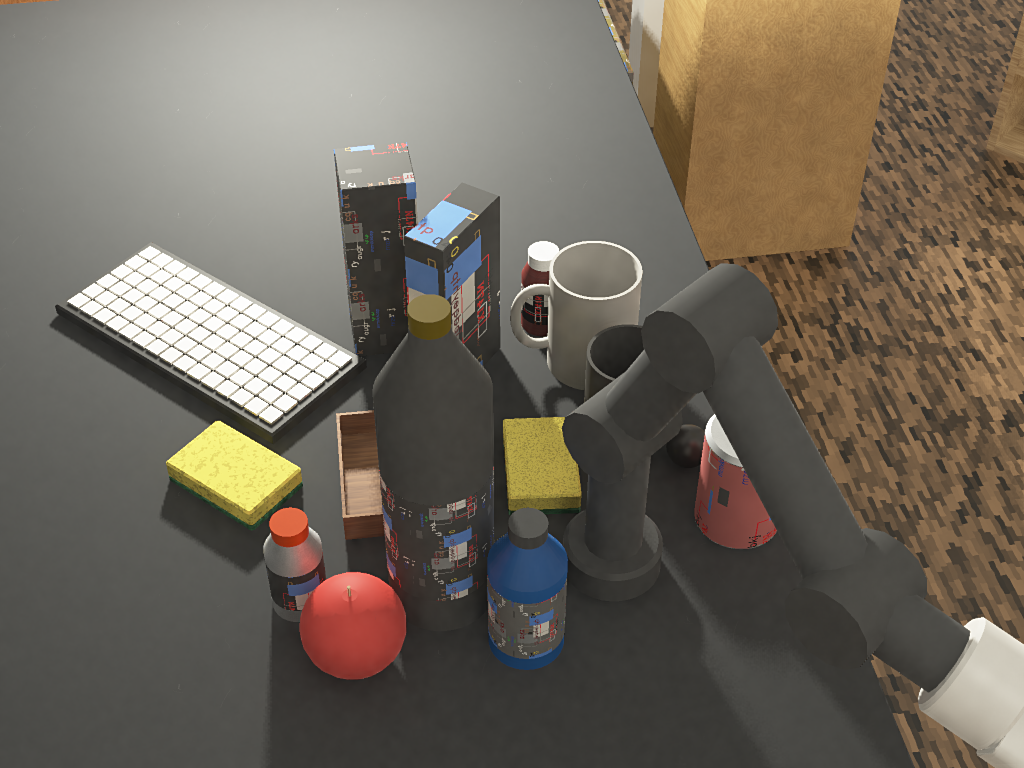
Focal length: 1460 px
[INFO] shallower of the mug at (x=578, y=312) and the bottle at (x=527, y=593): The bottle.
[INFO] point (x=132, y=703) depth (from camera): 1.14 m.
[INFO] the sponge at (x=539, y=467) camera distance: 1.29 m.
